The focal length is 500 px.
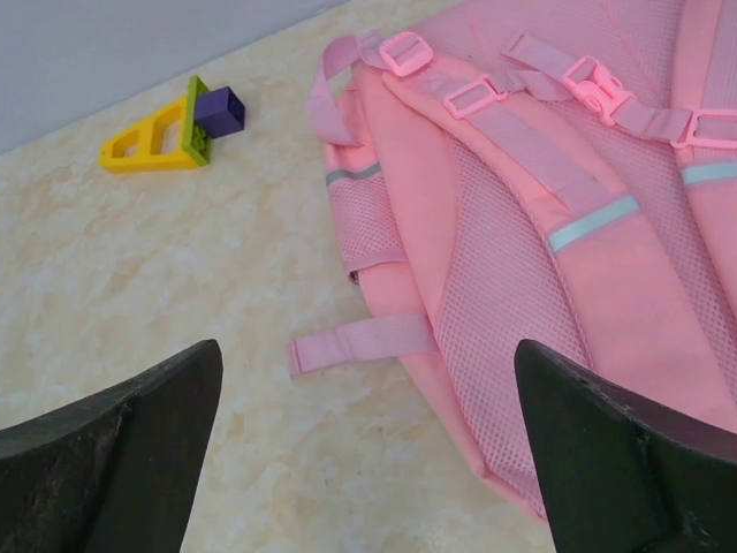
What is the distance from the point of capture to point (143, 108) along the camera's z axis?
58.8cm

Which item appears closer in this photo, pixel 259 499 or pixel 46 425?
pixel 46 425

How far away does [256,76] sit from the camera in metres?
0.545

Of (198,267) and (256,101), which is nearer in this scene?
(198,267)

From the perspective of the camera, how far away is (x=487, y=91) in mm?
347

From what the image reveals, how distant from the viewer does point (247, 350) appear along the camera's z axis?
409 mm

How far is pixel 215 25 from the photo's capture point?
1.799 feet

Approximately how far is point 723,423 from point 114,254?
1.692 feet

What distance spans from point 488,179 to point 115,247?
38.2 cm

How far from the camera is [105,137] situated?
0.590 meters

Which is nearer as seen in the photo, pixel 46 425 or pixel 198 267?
pixel 46 425

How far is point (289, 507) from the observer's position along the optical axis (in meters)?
0.347

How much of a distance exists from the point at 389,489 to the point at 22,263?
474 mm

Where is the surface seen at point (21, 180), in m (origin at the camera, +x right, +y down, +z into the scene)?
(-0.422, -0.117, 0.611)

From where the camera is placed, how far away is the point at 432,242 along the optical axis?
1.063 feet

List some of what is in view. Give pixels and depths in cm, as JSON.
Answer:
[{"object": "loose strap", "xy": [365, 342], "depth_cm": 31.6}]

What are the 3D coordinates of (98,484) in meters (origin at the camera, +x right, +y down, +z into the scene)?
(-0.045, 0.035, 0.083)

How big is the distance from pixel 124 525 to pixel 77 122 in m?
0.661
